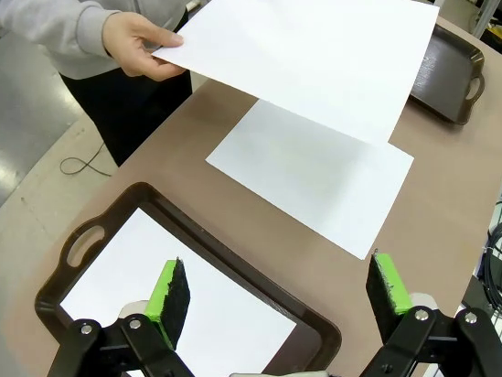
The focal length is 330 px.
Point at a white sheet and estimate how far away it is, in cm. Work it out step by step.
Location: (337, 182)
Endpoints: (241, 120), (388, 209)
Size in the image = √((388 - 241)² + (209 - 120)²) = 172 px
Real size ≈ 30.0 cm
Depth = focal length × real size / size in the image = 330 × 30.0 / 172 = 57.6 cm
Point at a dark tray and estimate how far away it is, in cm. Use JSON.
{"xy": [313, 342], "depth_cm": 42.5}
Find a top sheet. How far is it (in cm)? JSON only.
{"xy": [329, 53], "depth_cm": 32.8}
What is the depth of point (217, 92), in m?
0.609
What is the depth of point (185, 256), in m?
0.468
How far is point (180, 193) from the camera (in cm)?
51.5
